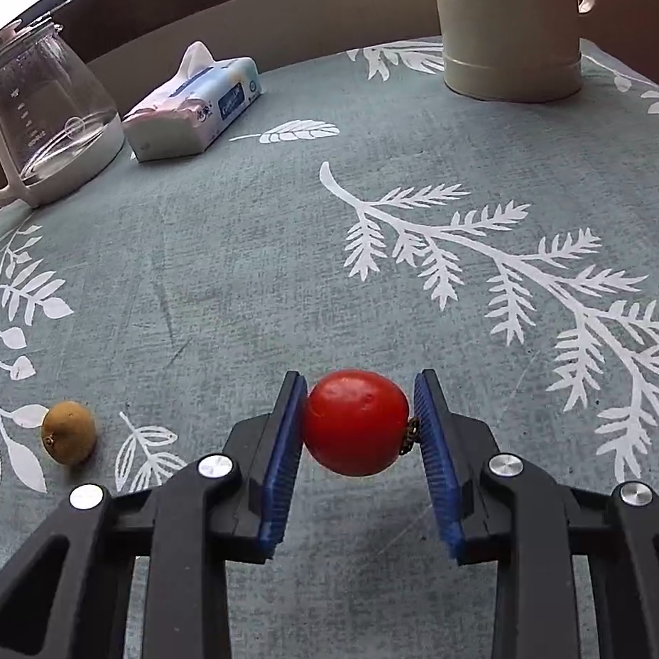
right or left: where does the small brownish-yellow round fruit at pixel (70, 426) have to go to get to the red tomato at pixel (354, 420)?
right
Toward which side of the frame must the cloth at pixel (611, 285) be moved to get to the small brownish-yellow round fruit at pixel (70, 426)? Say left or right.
left
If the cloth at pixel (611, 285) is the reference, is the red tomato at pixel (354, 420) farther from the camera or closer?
closer
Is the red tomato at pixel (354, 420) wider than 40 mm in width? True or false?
false
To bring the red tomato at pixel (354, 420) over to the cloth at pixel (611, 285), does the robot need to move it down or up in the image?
up
